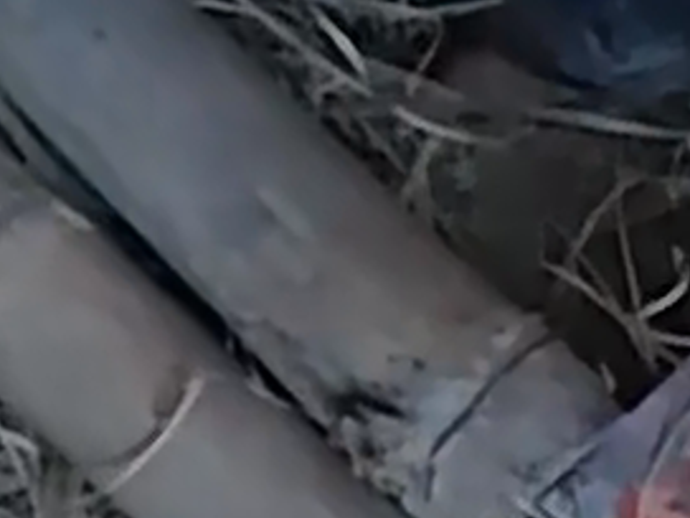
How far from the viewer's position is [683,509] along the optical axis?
0.47m

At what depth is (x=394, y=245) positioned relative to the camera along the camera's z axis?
0.48 m

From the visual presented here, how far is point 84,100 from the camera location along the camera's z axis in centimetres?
48.7

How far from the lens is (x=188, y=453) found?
472 millimetres

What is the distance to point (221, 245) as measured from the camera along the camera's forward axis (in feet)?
1.56

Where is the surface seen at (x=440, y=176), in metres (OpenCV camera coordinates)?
(0.026, -0.022, 0.534)

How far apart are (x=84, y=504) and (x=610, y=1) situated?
17.9cm

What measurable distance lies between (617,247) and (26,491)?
0.17m

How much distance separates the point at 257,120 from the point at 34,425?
0.304ft

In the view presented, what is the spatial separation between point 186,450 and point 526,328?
0.283 feet

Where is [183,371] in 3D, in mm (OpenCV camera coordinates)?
(-39, 27, 479)

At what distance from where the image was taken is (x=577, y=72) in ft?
1.81

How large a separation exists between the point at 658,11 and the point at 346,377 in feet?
0.39

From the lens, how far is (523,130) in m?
0.54

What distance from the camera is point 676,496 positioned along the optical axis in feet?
1.54

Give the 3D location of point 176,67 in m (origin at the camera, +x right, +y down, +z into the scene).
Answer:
(-0.041, -0.047, 0.491)

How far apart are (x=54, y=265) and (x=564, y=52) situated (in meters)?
0.16

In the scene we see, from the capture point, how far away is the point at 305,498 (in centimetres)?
46.9
